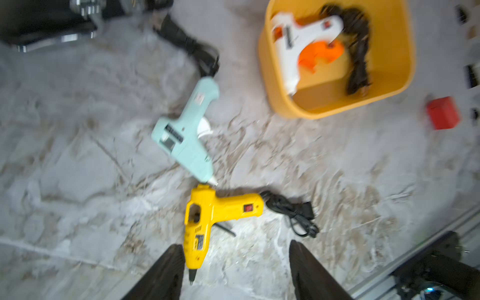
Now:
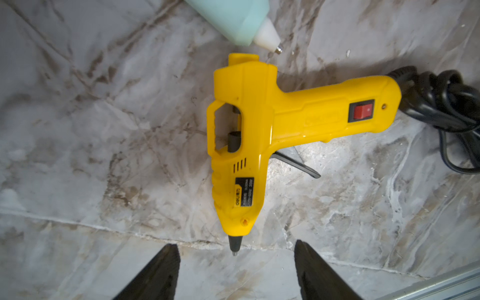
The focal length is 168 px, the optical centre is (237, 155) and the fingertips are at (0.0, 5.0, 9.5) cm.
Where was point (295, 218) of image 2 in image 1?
[228, 262]
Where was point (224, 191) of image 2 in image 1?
[189, 241]
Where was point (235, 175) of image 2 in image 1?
[195, 234]
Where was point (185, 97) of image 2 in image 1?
[177, 196]
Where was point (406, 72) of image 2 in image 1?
[266, 193]
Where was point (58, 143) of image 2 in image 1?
[108, 215]
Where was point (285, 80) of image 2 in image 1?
[221, 192]
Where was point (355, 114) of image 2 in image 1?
[245, 209]
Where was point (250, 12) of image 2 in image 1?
[205, 175]
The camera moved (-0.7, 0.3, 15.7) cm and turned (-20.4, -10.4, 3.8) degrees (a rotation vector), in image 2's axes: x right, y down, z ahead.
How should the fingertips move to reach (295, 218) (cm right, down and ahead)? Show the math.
In image 1: (228, 262)
Lens distortion: small
Corrected for the turn = (228, 262) rotated by (20.4, 10.4, -3.8) degrees = (262, 191)
Disparity in x = 262 − 295 = -33 px
Pixels from centre = 262 − 237 = 25 px
Depth = (focal length × move right − pixels from centre × move ahead) / disparity = (168 × (-0.7) − 25 × 15.7) / (-33) = (-117.6 − 392.5) / (-33) = -510.1 / (-33) = 15.5 cm
Right of the camera ≈ 5.4 cm
Down from the camera ≈ 5.4 cm
Offset = (right, down, depth) − fingertips = (5.4, 5.4, 15.5) − (0.0, 5.0, 9.5) = (5.4, 0.4, 6.0) cm
Between the fingers? no
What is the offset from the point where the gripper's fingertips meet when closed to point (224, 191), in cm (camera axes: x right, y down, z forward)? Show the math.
In image 1: (189, 241)
Lens distortion: small, but non-square pixels can throw off triangulation
Depth by eye ≈ 10.7 cm
Right of the camera ≈ -0.8 cm
Down from the camera ≈ 2.1 cm
Offset = (right, down, depth) − fingertips = (-0.8, 2.1, 10.7) − (0.0, 5.0, 9.5) = (-0.8, -2.9, 1.2) cm
Between the fingers? no
